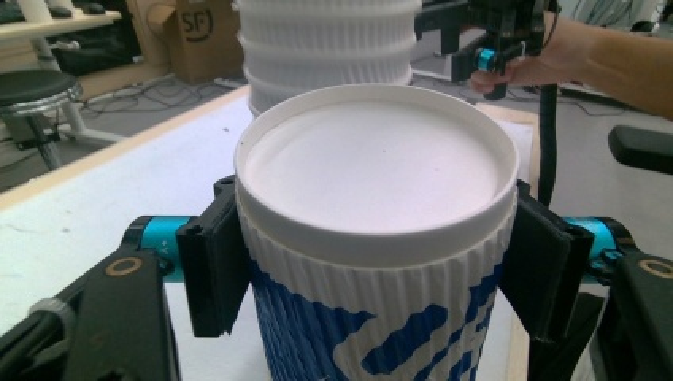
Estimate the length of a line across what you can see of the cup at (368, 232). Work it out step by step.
Actual size ≈ 5.8 cm
Opposite edges: (243, 232), (508, 232)
Size in pixels = 508 - 243 = 265 px
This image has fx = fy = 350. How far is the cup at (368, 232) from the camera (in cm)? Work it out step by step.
Distance from the camera = focal length × actual size / size in pixels = 350 × 5.8 / 265 = 7.7 cm
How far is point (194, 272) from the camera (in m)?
0.077
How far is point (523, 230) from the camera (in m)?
0.087
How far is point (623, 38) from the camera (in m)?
0.326
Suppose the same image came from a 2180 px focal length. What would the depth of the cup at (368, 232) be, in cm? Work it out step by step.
Distance from the camera = focal length × actual size / size in pixels = 2180 × 5.8 / 265 = 47.7 cm
